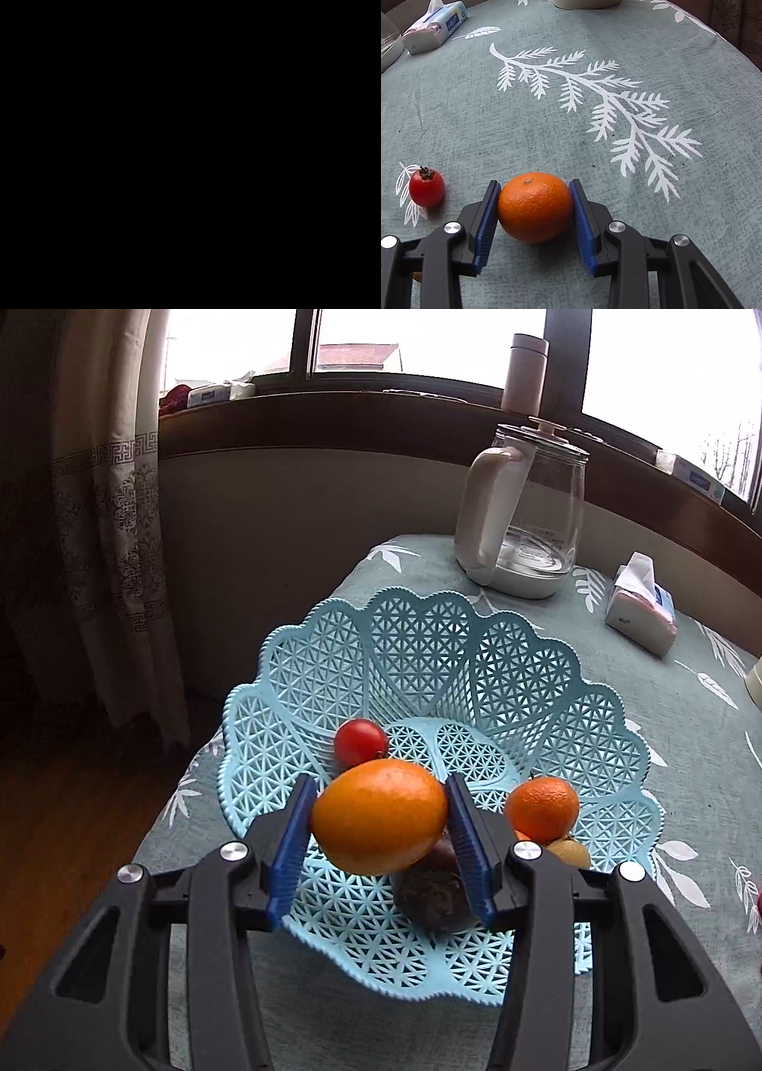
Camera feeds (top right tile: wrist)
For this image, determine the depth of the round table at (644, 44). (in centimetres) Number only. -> 21.5
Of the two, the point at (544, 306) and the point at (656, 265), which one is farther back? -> point at (544, 306)
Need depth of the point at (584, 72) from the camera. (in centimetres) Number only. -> 19.8
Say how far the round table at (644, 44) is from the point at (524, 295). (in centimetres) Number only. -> 25.3
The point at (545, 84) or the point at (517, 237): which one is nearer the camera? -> point at (517, 237)
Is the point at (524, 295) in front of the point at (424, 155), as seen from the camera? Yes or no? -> Yes.
